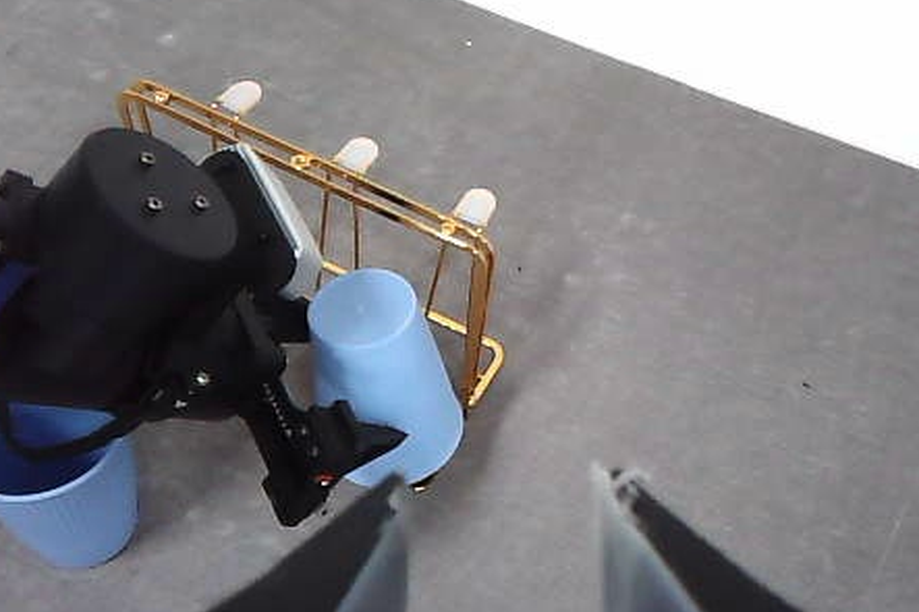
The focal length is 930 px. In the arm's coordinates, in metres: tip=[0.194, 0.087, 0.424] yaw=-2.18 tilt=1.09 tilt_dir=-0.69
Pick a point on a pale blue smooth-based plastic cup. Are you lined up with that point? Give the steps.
Pale blue smooth-based plastic cup: at (376, 353)
Where the gripper would land if lowered straight down: below the image
Gap right in the image ≈ -0.029 m
Gap up in the image ≈ 0.229 m
Image right, in the arm's axes = (cos(yaw), sin(yaw)) = (cos(-2.18), sin(-2.18)) = (-0.572, -0.820)
Image up, in the arm's axes = (-sin(yaw), cos(yaw)) = (0.820, -0.572)
Move = gap right * image right + gap up * image up = -0.029 * (-0.572, -0.820) + 0.229 * (0.820, -0.572) = (0.204, -0.107) m
Target = tip + move = (0.194, 0.087) + (0.204, -0.107) = (0.398, -0.020) m
Distance to move = sqrt(0.204^2 + (-0.107)^2) = 0.230 m
Lined up (within 0.02 m)? 0.230 >= 0.02, so no
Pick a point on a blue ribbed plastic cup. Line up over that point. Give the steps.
Blue ribbed plastic cup: at (69, 505)
Where the gripper would land if lowered straight down: below the image
Gap right in the image ≈ -0.164 m
Gap up in the image ≈ 0.165 m
Image right, in the arm's axes = (cos(yaw), sin(yaw)) = (cos(-2.18), sin(-2.18)) = (-0.572, -0.820)
Image up, in the arm's axes = (-sin(yaw), cos(yaw)) = (0.820, -0.572)
Move = gap right * image right + gap up * image up = -0.164 * (-0.572, -0.820) + 0.165 * (0.820, -0.572) = (0.229, 0.040) m
Target = tip + move = (0.194, 0.087) + (0.229, 0.040) = (0.423, 0.127) m
Distance to move = sqrt(0.229^2 + 0.040^2) = 0.232 m
Lined up to begin with (within 0.02 m)? 0.232 >= 0.02, so no
